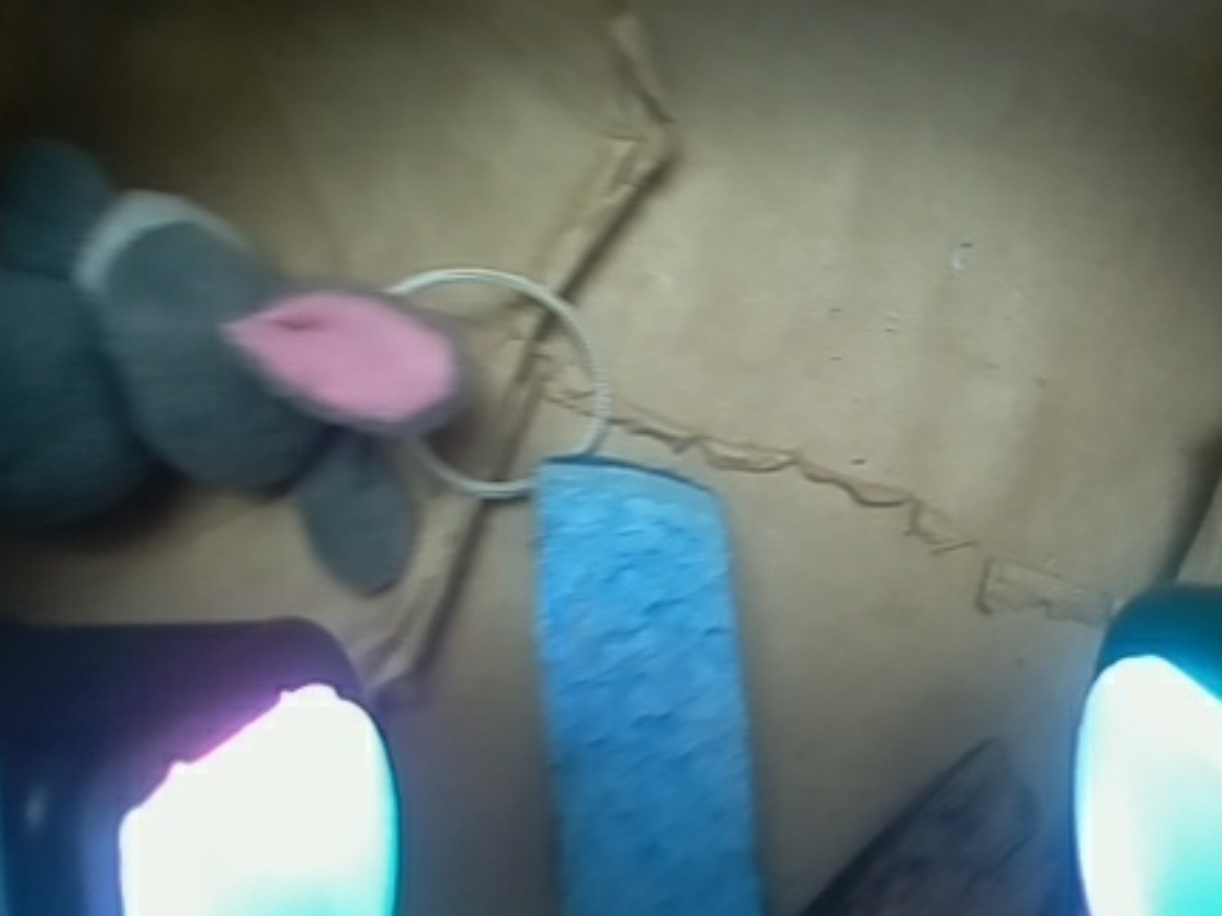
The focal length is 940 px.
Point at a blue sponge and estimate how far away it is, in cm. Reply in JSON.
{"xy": [647, 721], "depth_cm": 11.6}
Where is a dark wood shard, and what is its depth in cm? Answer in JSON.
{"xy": [914, 911], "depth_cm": 12.7}
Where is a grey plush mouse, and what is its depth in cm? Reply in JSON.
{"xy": [137, 358], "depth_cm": 10.7}
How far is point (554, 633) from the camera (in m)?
0.12
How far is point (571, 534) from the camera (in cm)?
11.6
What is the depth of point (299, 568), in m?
0.13
